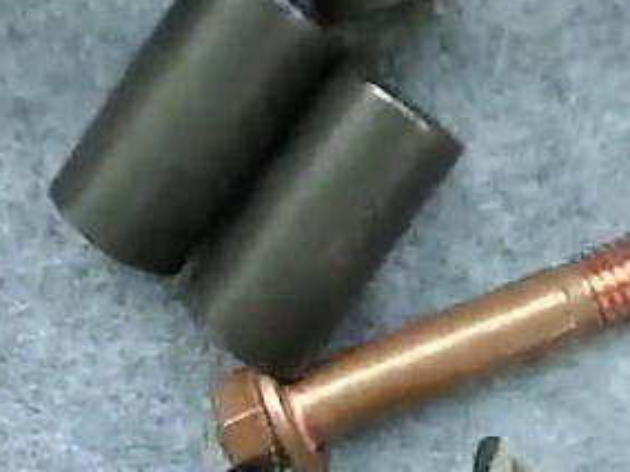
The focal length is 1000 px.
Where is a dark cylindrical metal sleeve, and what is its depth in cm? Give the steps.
Location: (229, 65)
Edge pixels: (125, 73), (259, 163)
Size in pixels = √((259 - 125)² + (163 - 73)²) = 161 px
Actual size ≈ 1.6 cm
Depth = focal length · actual size / size in pixels = 1000 · 1.6 / 161 = 9.9 cm
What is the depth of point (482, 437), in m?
0.127
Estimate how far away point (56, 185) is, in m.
0.106
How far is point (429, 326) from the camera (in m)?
0.117
